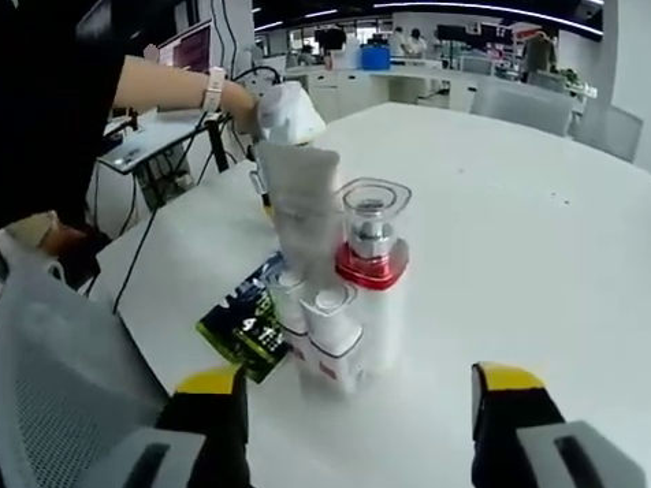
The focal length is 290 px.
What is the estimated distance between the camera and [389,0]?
12.798 ft

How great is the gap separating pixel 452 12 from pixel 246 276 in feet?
19.31

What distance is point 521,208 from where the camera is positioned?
39.3 cm

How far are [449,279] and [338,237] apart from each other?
19.4 cm

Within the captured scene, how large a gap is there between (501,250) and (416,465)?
28.2 centimetres

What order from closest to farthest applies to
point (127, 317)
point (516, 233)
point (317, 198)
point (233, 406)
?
point (233, 406) → point (317, 198) → point (127, 317) → point (516, 233)

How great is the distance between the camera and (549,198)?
0.41 metres

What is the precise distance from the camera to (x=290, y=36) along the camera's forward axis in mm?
4489

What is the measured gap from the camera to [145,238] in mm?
458

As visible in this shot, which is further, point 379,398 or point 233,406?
point 379,398

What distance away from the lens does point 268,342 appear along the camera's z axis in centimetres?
26.7

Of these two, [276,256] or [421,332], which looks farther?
[276,256]

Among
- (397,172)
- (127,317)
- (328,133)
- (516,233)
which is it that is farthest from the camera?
(328,133)

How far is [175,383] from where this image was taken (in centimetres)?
23.8

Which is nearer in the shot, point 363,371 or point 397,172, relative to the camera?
point 363,371

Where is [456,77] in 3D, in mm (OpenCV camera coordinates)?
(1071, -1438, 1979)

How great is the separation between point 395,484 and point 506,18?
5.93 m

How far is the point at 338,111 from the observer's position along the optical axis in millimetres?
2728

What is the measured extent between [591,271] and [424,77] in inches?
90.30

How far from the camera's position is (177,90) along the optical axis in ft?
0.90

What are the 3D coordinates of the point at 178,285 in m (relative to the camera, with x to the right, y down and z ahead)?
(-0.200, 0.055, 0.352)

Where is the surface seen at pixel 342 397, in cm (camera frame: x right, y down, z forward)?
(1.1, 12.8, 21.7)

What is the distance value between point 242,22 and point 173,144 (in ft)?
13.09
